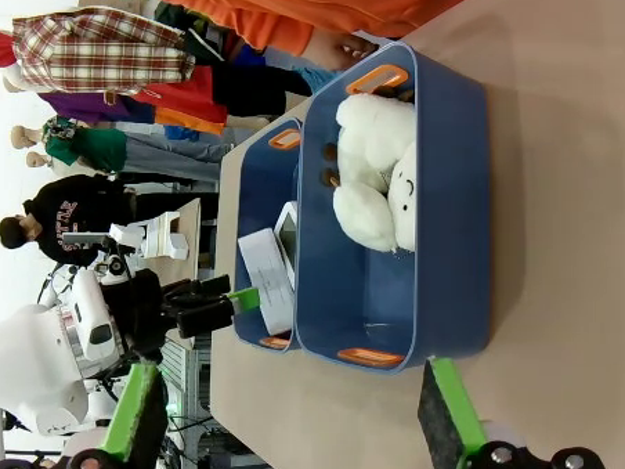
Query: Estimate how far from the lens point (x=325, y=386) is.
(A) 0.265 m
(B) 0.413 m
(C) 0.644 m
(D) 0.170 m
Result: C
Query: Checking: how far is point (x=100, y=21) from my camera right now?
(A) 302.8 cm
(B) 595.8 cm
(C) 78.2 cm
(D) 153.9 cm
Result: D
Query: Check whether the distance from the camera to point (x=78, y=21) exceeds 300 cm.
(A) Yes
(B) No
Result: B
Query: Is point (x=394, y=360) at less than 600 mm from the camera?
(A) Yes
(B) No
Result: A
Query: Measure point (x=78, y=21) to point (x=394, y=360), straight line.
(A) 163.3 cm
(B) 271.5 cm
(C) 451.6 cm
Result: A
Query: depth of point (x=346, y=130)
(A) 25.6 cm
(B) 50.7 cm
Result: B
